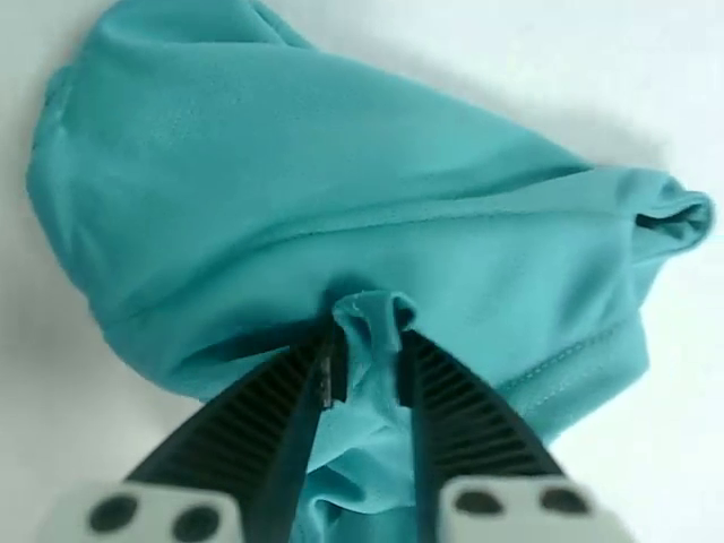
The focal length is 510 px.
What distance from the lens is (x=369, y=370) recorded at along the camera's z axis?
13.4cm

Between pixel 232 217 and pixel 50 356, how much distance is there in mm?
102

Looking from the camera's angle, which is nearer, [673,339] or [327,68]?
[327,68]

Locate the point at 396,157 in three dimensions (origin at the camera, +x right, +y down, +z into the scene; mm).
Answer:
(6, -30, 134)

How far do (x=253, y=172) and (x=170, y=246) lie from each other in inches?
1.12

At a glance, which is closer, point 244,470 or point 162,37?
point 244,470

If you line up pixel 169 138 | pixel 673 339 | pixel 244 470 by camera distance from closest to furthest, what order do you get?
pixel 244 470
pixel 169 138
pixel 673 339

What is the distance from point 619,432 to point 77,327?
202 mm

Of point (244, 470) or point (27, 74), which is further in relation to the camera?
point (27, 74)

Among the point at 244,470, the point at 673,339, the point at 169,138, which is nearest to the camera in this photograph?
the point at 244,470

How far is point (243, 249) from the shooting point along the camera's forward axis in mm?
132

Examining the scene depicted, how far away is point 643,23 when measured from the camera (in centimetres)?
14.6

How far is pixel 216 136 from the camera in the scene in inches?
5.23

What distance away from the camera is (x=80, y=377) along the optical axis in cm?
18.4

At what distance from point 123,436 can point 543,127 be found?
7.24 inches

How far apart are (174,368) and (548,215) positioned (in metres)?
0.11

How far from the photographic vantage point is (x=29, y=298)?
0.17 meters

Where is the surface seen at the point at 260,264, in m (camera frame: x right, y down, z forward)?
(-0.029, -0.002, 0.131)

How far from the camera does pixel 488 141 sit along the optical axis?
139 mm

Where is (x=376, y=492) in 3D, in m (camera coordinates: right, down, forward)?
(0.001, 0.065, 0.151)

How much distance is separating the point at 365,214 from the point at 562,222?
53 millimetres

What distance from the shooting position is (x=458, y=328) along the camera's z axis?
0.453 ft

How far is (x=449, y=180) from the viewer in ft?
0.45
